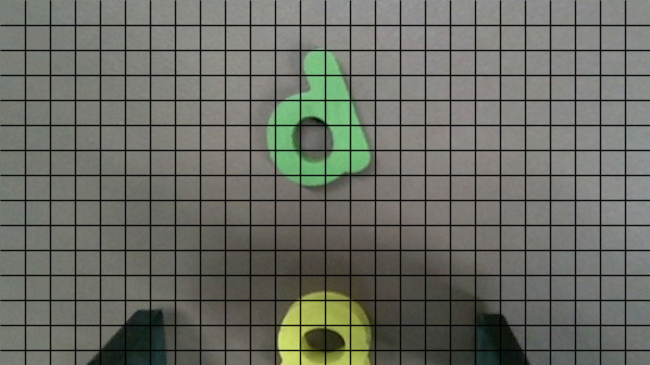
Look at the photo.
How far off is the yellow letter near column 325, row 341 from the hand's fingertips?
roughly 13 millimeters
